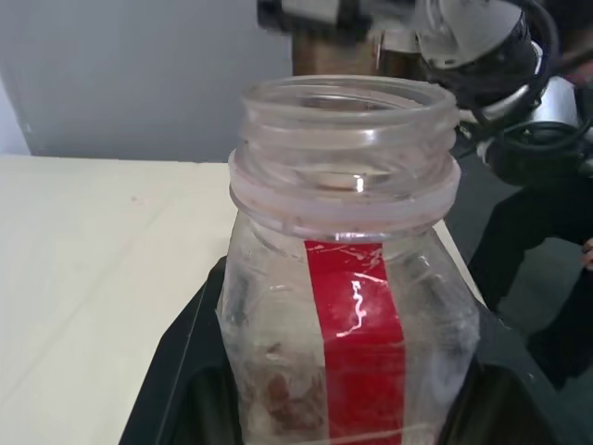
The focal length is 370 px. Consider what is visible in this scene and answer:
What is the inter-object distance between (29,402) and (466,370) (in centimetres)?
31.9

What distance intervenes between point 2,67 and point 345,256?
2.943 feet

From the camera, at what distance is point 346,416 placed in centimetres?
6.1

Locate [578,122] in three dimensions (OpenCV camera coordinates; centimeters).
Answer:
(20.3, -7.3, 25.9)

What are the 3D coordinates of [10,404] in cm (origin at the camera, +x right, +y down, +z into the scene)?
(-20.7, 13.2, 26.0)

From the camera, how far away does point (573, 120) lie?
0.850 ft

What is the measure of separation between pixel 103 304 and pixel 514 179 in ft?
1.263

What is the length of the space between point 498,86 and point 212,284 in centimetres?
26.0

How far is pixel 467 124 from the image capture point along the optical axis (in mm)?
277

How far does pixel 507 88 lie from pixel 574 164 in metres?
0.083

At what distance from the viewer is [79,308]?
343mm

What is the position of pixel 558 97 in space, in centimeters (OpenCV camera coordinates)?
(18.6, -9.0, 25.6)

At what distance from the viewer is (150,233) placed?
1.499 feet

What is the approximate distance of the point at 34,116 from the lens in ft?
2.413

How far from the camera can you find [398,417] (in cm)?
6.2

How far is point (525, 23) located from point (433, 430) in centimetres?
27.1

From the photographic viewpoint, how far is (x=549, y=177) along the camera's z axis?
282 millimetres

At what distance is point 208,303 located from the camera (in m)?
0.071
